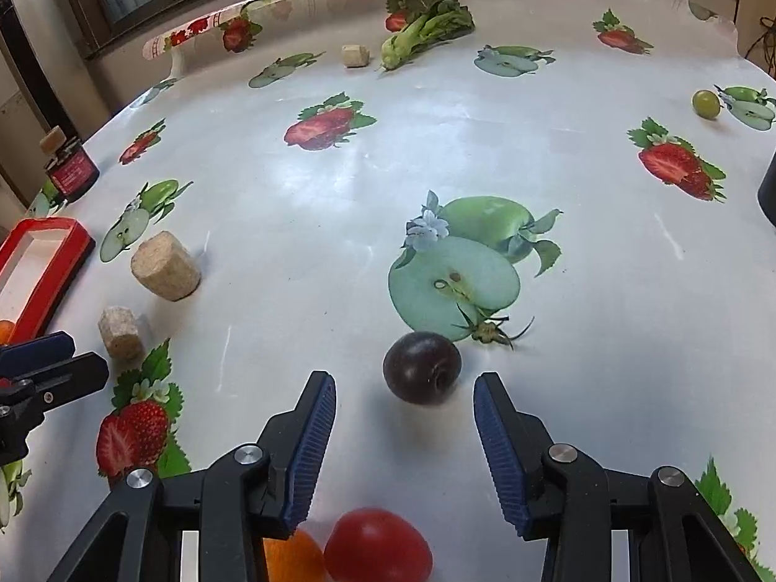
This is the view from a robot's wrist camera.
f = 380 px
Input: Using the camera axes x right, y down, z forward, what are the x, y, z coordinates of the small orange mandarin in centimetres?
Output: (-3.4, 9.0, 9.1)
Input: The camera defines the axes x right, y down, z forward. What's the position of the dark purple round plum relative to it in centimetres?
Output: (0.7, 2.9, 13.3)
